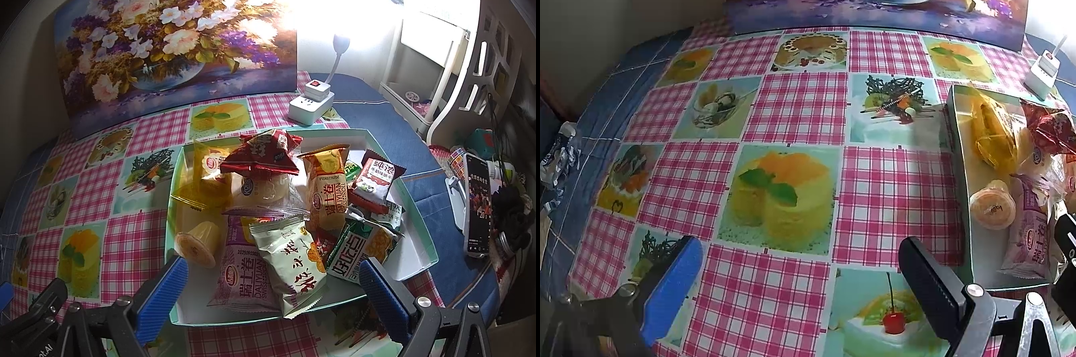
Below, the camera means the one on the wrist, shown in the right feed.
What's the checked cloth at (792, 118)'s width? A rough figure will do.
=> Looks like 12 cm.
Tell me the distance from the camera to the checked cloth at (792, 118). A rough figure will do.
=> The checked cloth at (792, 118) sits about 30 cm away.
